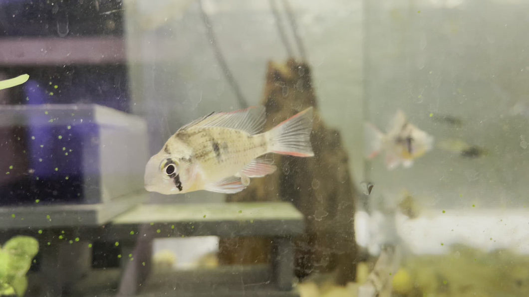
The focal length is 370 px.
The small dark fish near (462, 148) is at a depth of 253 mm.
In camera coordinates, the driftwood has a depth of 244 mm.
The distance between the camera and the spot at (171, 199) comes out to 238 mm.
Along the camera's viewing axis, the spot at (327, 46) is 247 mm out.
